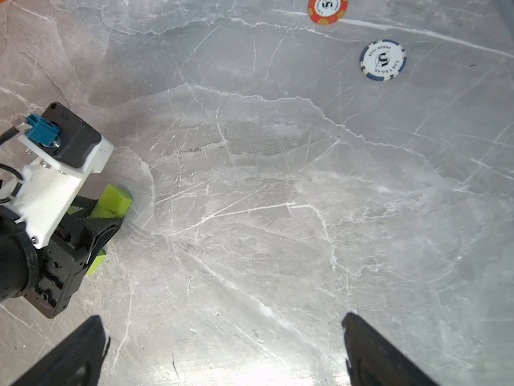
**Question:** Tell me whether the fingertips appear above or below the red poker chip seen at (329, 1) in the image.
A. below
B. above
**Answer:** A

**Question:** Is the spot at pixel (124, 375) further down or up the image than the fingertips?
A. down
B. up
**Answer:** A

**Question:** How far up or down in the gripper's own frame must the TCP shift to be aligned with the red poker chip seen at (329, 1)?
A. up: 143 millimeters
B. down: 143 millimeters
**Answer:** A

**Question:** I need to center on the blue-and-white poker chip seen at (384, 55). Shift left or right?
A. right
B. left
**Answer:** A

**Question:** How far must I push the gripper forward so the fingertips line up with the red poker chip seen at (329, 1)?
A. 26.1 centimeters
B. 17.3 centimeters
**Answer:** A

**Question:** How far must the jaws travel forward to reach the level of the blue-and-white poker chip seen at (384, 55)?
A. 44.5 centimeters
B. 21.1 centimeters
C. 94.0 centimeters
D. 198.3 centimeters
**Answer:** B

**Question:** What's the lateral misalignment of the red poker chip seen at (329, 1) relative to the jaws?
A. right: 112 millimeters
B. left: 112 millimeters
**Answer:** A

